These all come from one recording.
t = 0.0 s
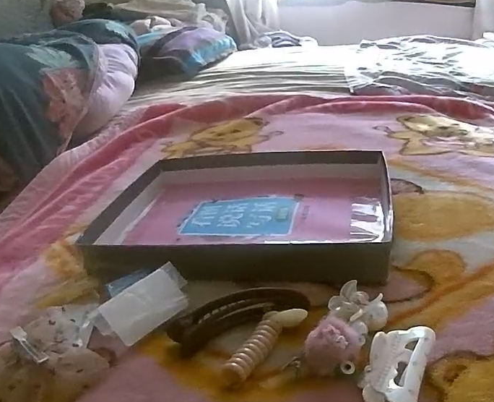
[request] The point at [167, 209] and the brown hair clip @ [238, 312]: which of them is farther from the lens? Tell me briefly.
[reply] The point at [167, 209] is further away.
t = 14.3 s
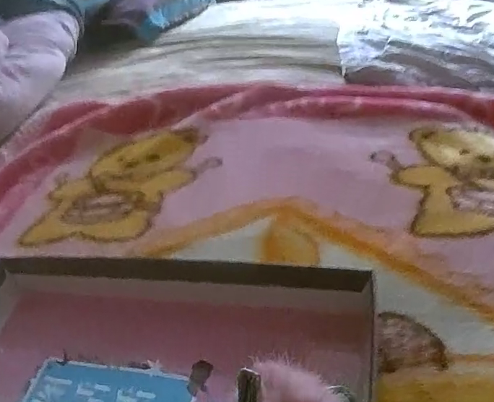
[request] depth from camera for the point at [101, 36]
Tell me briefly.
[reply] Depth: 44.5 in.
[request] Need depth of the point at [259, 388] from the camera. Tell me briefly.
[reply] It's 4.3 in away.
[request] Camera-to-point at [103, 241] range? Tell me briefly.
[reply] 15.3 in or so.
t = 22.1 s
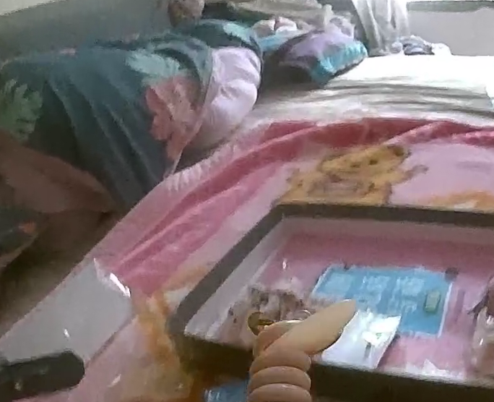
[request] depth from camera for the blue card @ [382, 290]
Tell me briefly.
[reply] Estimated at 14.4 in.
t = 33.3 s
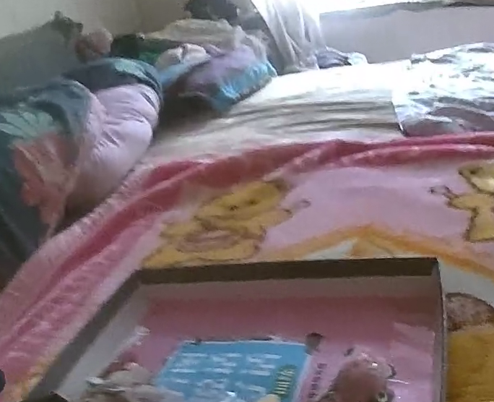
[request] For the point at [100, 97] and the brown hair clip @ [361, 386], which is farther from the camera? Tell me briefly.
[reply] The point at [100, 97] is farther.
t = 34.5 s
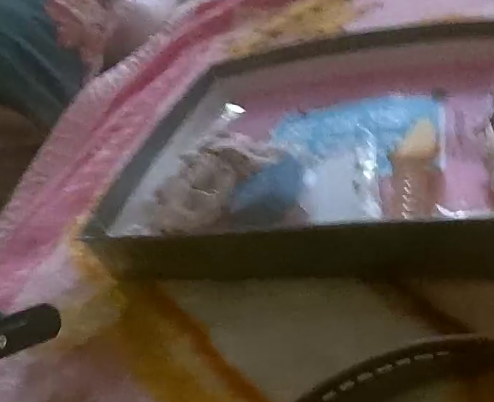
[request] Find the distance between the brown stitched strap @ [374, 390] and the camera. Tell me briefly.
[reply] About 5.9 in from the camera.
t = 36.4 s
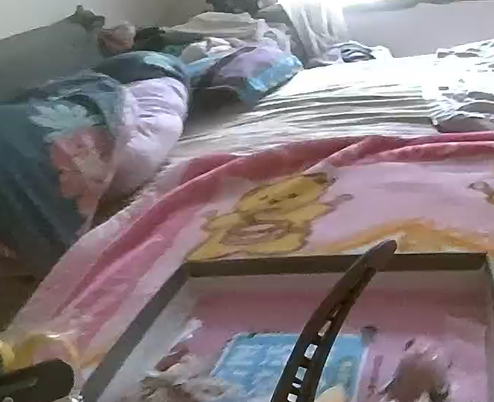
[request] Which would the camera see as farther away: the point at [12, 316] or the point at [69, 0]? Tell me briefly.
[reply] The farther one is the point at [69, 0].
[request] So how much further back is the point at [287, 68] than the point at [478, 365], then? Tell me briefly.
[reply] The point at [287, 68] sits 52.2 in further back.
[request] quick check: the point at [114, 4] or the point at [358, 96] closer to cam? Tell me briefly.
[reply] That's the point at [358, 96].
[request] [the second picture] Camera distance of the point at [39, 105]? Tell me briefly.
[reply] Approximately 32.1 in.
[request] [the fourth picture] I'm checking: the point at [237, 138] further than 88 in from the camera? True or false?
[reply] false
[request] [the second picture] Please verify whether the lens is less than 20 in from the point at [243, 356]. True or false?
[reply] true
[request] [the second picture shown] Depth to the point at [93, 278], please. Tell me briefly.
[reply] I'd estimate 12.5 in.
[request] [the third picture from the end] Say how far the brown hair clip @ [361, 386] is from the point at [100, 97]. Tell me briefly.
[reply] About 39.3 in, straight-line.
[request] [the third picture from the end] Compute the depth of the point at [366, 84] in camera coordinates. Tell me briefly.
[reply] The camera is 49.0 in from the point at [366, 84].
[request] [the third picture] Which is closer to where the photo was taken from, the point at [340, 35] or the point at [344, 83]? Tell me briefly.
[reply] The point at [344, 83] is nearer.
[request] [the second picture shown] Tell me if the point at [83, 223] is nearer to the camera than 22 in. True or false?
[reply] true
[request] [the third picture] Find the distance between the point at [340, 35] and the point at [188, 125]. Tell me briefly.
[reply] About 45.9 in, straight-line.
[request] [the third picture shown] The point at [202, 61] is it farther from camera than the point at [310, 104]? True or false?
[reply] false
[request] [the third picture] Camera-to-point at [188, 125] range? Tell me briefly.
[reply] 28.5 in.
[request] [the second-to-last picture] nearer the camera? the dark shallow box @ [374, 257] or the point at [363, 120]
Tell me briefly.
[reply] Looks like the dark shallow box @ [374, 257].
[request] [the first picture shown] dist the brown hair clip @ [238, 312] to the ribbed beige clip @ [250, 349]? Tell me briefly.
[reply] It's about 1.7 in.
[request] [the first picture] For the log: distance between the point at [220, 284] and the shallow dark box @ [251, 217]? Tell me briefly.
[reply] Estimated: 4.5 in.
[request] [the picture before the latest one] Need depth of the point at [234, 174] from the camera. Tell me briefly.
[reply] About 9.6 in from the camera.
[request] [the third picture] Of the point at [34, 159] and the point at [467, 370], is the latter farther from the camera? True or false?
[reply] false
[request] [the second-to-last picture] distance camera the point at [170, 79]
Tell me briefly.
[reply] 21.8 in or so.
